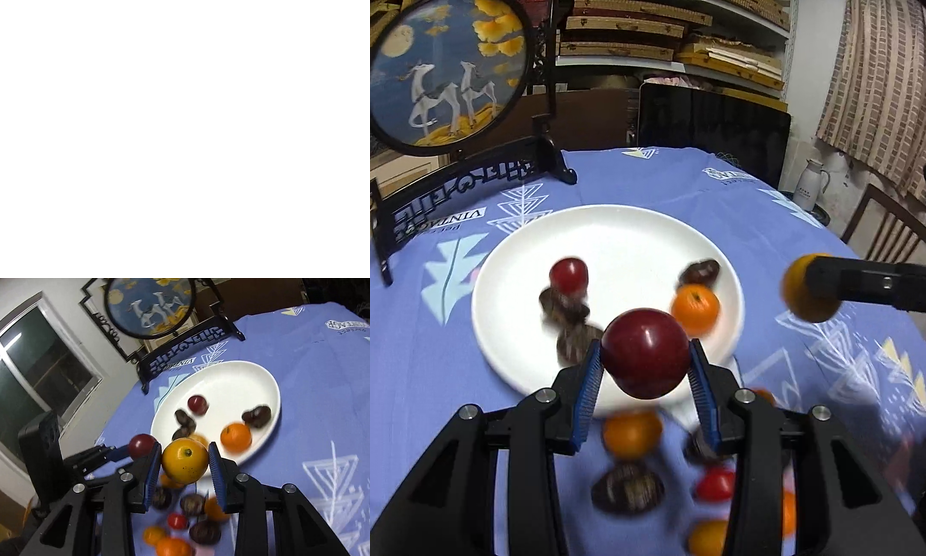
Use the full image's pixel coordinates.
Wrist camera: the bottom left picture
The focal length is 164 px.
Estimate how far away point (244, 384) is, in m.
0.32
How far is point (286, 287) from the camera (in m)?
0.72
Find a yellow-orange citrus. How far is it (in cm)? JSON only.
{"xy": [185, 460], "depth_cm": 10.4}
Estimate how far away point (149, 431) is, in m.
0.40
